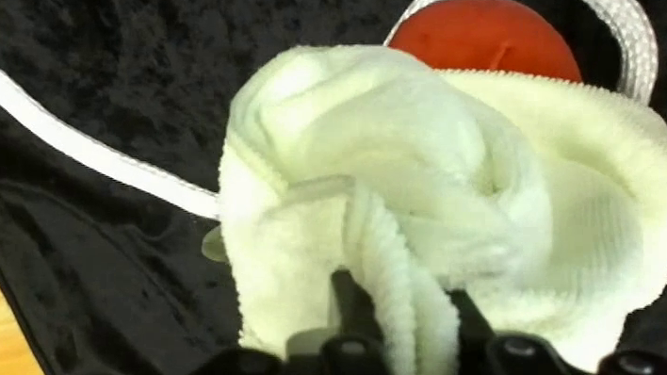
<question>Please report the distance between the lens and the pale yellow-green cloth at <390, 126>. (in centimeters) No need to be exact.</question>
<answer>Approximately 17cm.</answer>
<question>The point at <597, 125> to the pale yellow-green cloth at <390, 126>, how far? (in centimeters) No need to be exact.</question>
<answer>About 6cm, straight-line.</answer>
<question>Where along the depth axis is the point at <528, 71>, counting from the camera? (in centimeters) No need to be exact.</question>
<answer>25cm, roughly.</answer>
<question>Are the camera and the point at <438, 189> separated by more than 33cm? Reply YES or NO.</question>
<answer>NO</answer>
